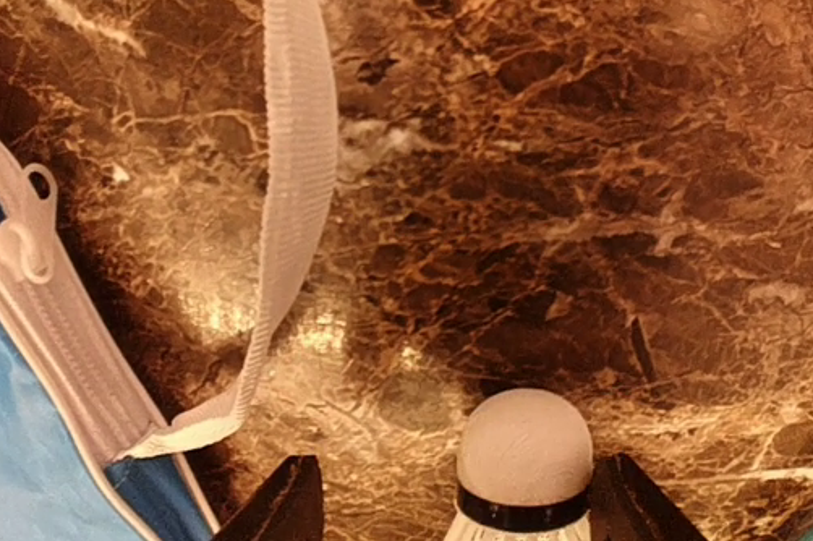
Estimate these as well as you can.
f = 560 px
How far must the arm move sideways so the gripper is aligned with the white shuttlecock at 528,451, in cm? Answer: right by 1.3 cm
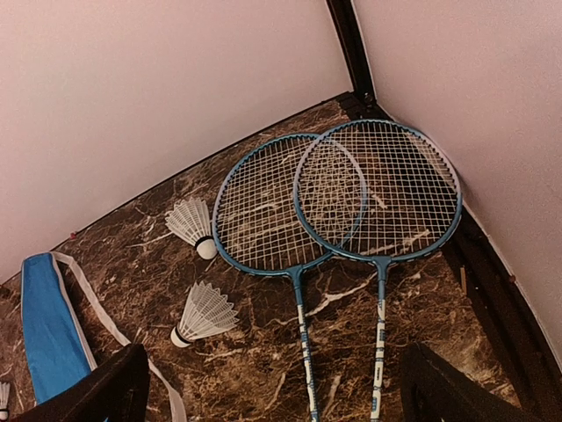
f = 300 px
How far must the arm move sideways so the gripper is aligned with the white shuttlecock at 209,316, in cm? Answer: left by 6.5 cm
